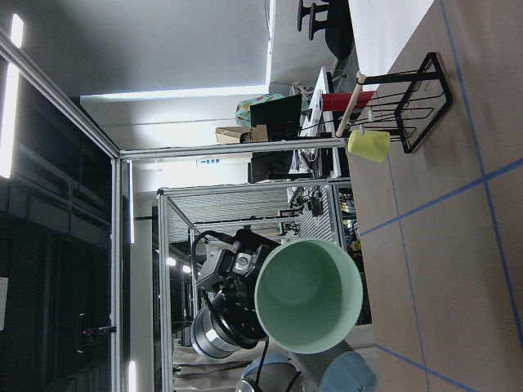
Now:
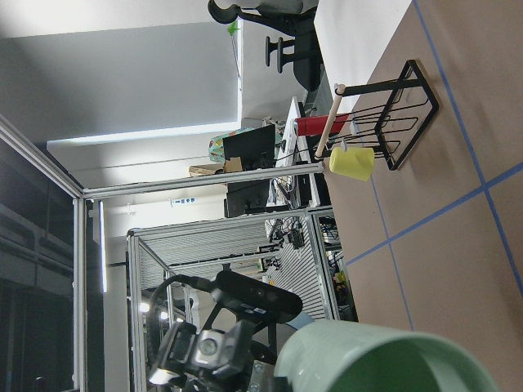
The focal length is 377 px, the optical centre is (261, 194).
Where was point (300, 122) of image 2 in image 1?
[325, 98]
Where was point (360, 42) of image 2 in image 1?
[391, 21]
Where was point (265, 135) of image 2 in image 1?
[291, 105]
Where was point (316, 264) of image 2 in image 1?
[333, 232]
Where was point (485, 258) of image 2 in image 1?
[478, 241]
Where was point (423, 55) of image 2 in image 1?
[443, 49]
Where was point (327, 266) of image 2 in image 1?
[343, 235]
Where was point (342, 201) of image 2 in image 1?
[360, 177]
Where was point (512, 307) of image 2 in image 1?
[496, 286]
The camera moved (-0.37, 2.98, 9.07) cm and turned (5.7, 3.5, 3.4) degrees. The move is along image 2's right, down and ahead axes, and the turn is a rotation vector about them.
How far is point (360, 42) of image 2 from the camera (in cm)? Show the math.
Same point in image 1: (391, 21)
Lens distortion: small
Without the rotation = (391, 21) rotated by (-5.7, -3.5, -3.4) degrees = (352, 61)
Disparity in y = 61 − 42 = 19 px
Pixels from centre = 61 − 194 = -133 px
Depth = (focal length × move down − pixels from centre × move ahead) / disparity = (377 × 2.98 − (-133) × 9.07) / 19 = (1123.46 − (-1206.31)) / 19 = 2329.77 / 19 = 122.6 cm
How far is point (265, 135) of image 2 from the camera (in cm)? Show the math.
Same point in image 1: (291, 105)
Lens distortion: small
Without the rotation = (291, 105) rotated by (-5.7, -3.5, -3.4) degrees = (263, 143)
Disparity in y = 143 − 135 = 8 px, too small to triangulate
Depth by eye ≈ 224.9 cm
